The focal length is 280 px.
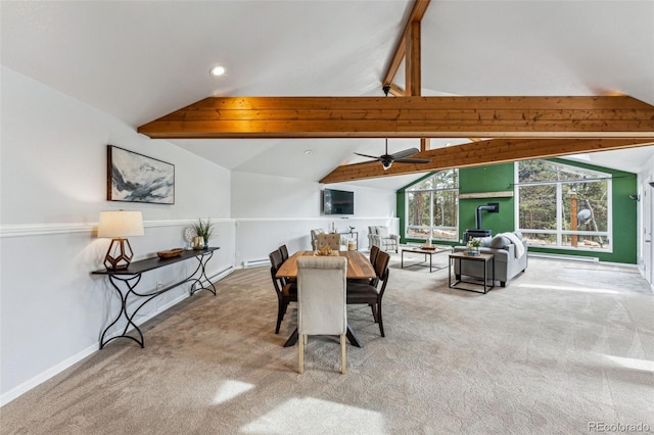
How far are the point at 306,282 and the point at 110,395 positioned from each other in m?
1.56

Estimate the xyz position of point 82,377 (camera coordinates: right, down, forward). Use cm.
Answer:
(-190, 124, 216)

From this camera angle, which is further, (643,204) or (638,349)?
(643,204)

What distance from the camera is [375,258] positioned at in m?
3.52

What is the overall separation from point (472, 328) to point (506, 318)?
2.12 feet

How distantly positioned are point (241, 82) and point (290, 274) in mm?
2130

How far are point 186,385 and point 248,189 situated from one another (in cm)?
484

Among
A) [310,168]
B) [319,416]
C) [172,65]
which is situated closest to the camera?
[319,416]

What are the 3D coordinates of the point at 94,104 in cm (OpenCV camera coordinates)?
(-214, -104, 255)

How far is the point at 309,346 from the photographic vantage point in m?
2.66

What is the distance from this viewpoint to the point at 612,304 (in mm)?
3883

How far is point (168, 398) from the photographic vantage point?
6.29 feet

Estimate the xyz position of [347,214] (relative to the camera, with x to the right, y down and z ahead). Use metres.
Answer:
(0.69, -0.08, 9.18)

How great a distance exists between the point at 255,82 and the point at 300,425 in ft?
10.5

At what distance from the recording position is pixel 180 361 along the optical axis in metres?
2.39

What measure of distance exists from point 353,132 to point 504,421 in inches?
107

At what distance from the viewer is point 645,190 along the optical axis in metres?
5.48

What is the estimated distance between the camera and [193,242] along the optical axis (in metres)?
4.15

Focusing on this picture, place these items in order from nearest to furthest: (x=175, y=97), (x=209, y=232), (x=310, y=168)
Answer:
(x=175, y=97)
(x=209, y=232)
(x=310, y=168)

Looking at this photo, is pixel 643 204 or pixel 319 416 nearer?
pixel 319 416

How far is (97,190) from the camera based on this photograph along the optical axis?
8.68 ft

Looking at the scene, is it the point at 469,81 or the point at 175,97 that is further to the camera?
the point at 469,81

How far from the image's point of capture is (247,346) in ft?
8.70
